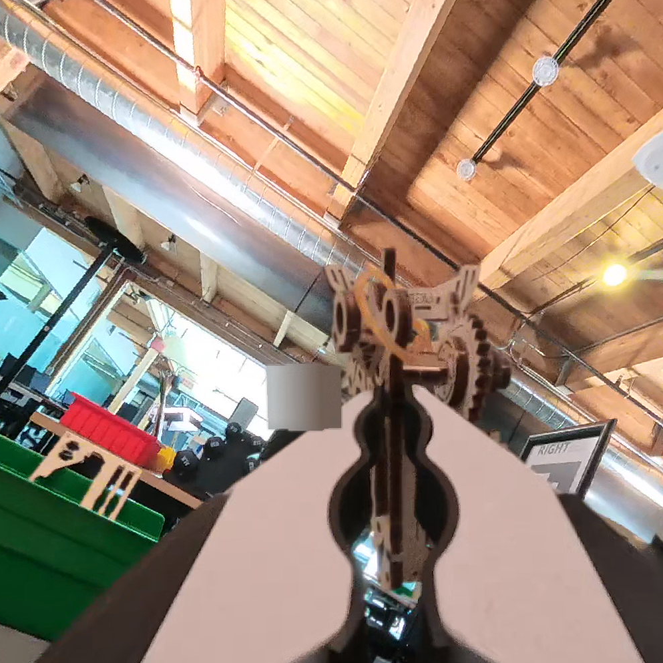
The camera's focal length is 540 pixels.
Kindly provide the distance between pixel x=402, y=374 and pixel x=23, y=25. (Unit: m) Leave out the unit. -> 4.804
Kindly provide the distance between pixel x=275, y=580 and pixel x=592, y=382. (Unit: m) Leave out the unit. -> 4.694
Kindly provide the distance between pixel x=475, y=453 and pixel x=581, y=444. (Unit: m) Leave out the unit. -> 0.820
At what distance from the camera does pixel x=275, y=580 appear in m? Leave out the unit. -> 0.073
At what distance from the camera does pixel x=23, y=25 appear in m? Leave out the unit. -> 4.170
Would you say pixel x=581, y=444 lies more than 2m from where the camera is? Write 1 for yes and 0 for no. -> 0
Need depth of pixel x=592, y=382 from the camera. (Unit: m) Leave out the unit. -> 4.203
